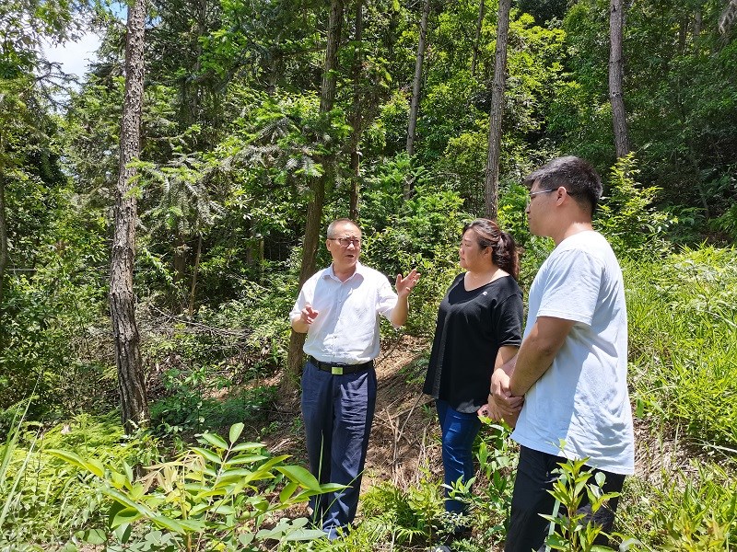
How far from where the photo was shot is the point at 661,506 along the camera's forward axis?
2.23 metres

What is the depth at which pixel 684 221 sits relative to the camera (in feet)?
28.7

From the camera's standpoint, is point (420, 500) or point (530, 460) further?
point (420, 500)

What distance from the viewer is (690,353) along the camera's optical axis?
3281 mm

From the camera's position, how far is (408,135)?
534 inches

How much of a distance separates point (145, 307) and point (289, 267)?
3039mm

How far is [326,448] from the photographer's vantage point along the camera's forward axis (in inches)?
129

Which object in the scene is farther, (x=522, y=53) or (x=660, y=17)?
(x=522, y=53)

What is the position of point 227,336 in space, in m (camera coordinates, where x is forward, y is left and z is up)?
(7.68, 2.30, -0.98)

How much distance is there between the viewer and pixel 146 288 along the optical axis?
967 cm

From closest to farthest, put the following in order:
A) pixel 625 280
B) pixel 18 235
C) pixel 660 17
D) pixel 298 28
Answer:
pixel 625 280 < pixel 298 28 < pixel 18 235 < pixel 660 17

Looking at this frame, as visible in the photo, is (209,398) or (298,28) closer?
(298,28)

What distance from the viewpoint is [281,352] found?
6859mm

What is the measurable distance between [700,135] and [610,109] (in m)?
2.51

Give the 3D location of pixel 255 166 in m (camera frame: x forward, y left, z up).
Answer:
(5.05, 1.21, 1.18)

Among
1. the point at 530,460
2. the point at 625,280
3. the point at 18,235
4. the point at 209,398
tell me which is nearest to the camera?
the point at 530,460

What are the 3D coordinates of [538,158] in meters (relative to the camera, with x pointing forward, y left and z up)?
(13.75, -4.96, 3.43)

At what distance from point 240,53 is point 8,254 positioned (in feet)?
17.4

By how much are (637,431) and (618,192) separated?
448 cm

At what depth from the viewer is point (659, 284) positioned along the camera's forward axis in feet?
15.2

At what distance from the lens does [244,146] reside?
16.7 ft

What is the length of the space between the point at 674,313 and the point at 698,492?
217 cm

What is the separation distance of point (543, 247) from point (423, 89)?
472 inches
